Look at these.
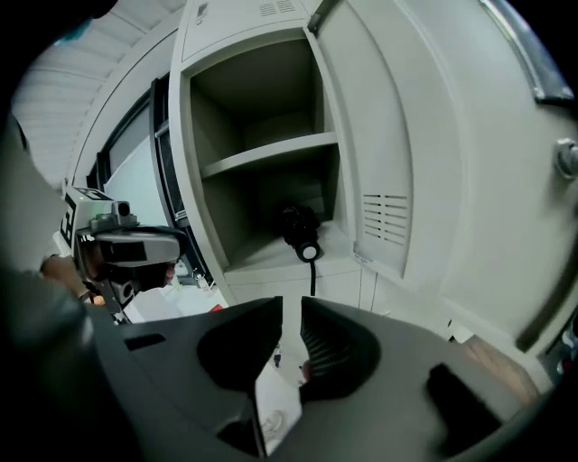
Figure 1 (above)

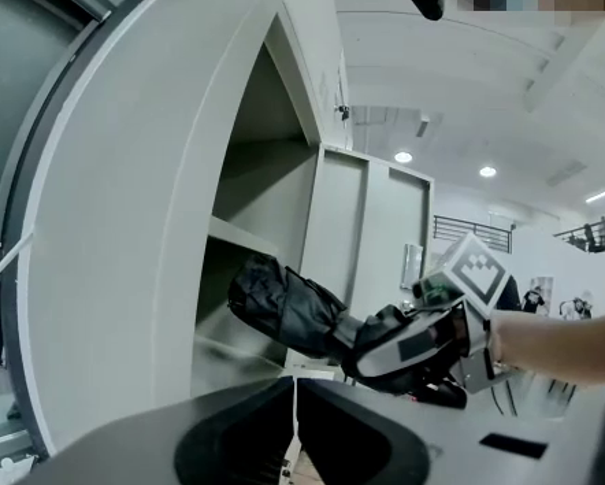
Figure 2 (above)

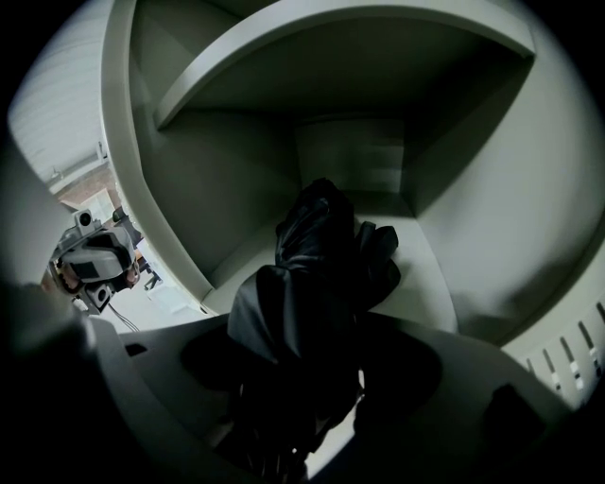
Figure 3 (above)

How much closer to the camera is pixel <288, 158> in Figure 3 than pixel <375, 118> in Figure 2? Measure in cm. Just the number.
405.8

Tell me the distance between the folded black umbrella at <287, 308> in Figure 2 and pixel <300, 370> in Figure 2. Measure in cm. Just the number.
21.1

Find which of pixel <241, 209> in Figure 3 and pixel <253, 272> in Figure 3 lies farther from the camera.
pixel <241, 209> in Figure 3

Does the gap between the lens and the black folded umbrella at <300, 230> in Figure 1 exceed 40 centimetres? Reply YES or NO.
NO.

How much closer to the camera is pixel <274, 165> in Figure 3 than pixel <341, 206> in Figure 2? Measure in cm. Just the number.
9.4

